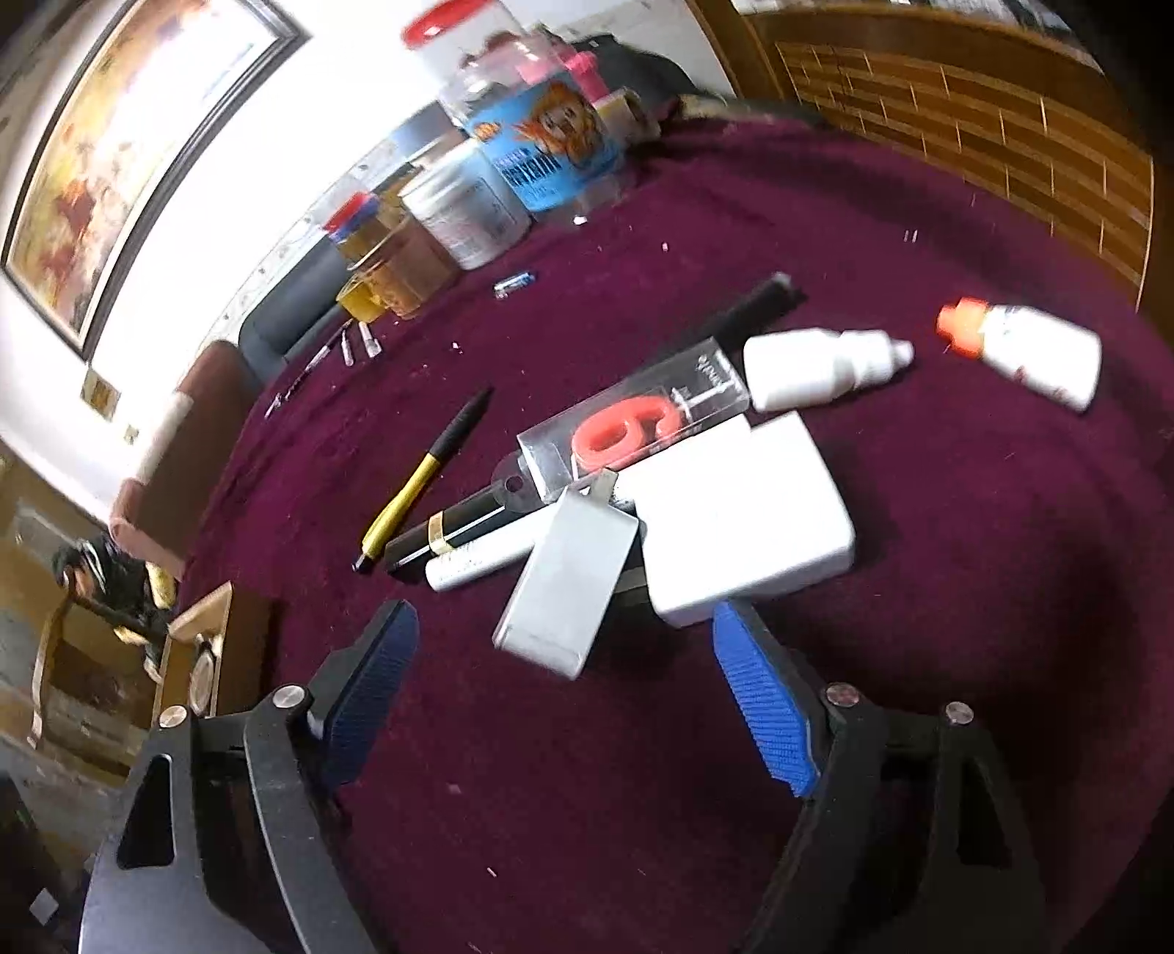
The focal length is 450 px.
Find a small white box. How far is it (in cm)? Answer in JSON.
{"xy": [566, 580], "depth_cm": 11.8}
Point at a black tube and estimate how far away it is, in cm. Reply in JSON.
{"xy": [456, 529], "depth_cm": 18.7}
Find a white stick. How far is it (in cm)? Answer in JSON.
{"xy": [478, 562], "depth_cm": 17.7}
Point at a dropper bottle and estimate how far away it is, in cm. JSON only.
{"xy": [822, 368], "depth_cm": 13.1}
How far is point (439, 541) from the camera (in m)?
0.189
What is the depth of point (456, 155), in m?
0.317
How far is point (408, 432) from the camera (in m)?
0.289
